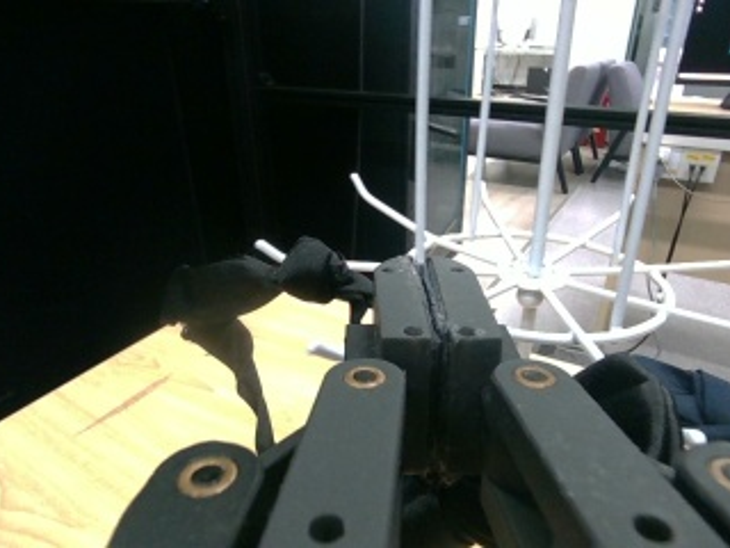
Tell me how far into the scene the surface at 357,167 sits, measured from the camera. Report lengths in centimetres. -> 131.9 centimetres
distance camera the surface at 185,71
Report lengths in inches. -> 49.0 inches
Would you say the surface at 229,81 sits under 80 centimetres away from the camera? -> no
